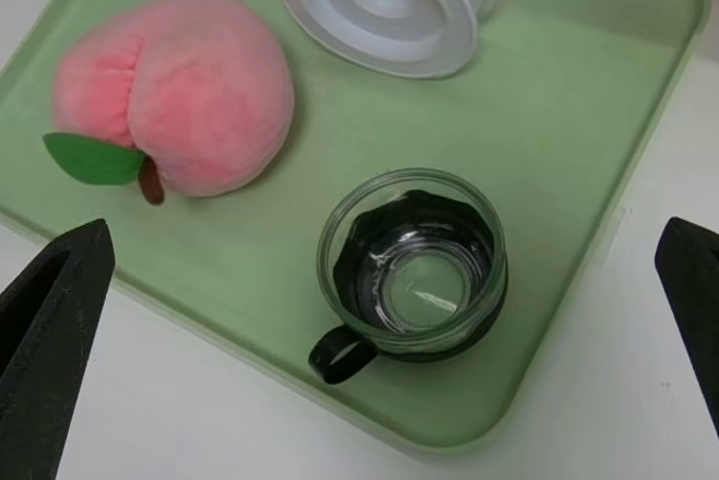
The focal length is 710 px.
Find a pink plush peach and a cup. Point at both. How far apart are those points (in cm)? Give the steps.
Pink plush peach: pixel (172, 85), depth ≈ 31.1 cm
Cup: pixel (410, 260), depth ≈ 33.6 cm
Gap across the image ≈ 13.2 cm
Depth gap = 33.6 − 31.1 = 2.5 cm
Distance = √(gap across the image² + depth gap²) = √(13.2² + 2.5²) = 13.4 cm
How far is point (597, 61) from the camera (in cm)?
34.7
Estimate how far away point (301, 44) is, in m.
0.406
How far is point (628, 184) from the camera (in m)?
0.323
